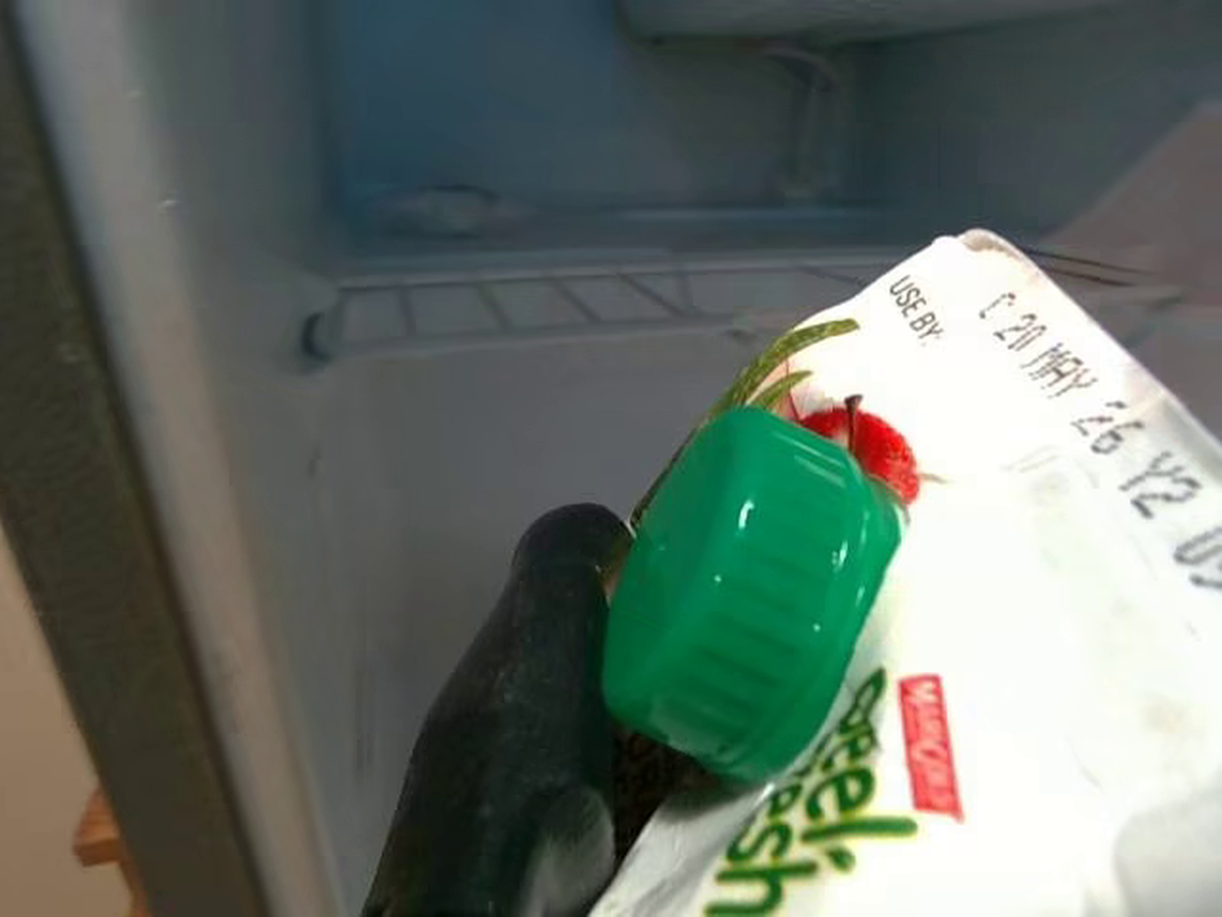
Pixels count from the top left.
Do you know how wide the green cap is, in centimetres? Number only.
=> 2.0
